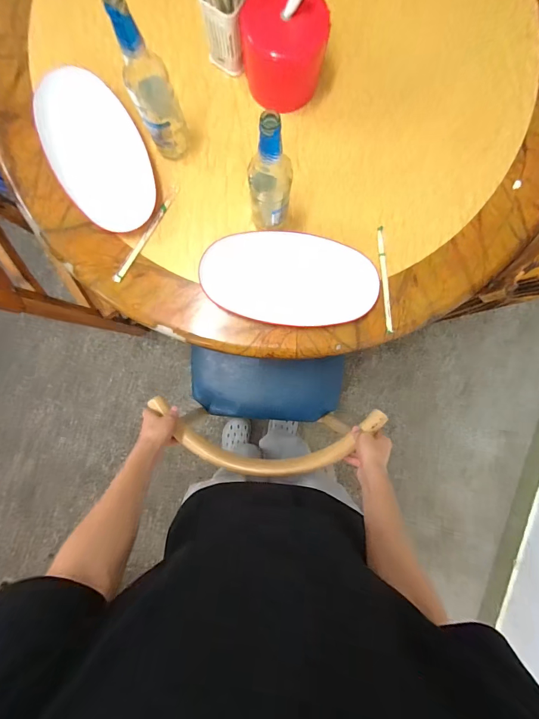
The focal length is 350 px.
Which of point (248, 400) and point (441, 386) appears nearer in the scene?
point (248, 400)

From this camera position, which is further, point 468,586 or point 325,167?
point 468,586

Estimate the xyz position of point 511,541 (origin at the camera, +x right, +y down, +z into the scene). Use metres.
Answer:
(0.974, 0.734, 1.417)

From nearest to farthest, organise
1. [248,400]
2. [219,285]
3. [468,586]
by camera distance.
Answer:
1. [219,285]
2. [248,400]
3. [468,586]

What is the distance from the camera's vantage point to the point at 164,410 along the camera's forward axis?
2.390 feet

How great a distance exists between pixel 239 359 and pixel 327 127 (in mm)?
609

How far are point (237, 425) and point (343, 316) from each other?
861mm

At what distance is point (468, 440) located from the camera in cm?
147.6

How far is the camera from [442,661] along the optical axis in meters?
0.297

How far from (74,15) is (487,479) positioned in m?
1.901

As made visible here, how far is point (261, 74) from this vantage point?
66.7cm

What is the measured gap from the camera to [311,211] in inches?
28.30

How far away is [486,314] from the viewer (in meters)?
1.472

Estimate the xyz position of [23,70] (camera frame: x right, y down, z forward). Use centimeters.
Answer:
(-49.2, -57.9, 70.4)

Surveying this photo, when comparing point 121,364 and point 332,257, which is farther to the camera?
point 121,364

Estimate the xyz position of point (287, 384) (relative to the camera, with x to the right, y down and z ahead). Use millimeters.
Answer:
(57, 79, 1101)

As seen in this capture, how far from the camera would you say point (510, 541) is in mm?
1419

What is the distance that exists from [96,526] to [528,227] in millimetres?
940

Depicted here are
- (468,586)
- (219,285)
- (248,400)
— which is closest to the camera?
(219,285)

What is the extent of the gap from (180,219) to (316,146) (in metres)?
0.316

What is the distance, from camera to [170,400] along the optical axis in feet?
4.817

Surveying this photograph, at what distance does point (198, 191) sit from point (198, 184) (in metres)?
0.015

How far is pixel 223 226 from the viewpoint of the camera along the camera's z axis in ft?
2.380
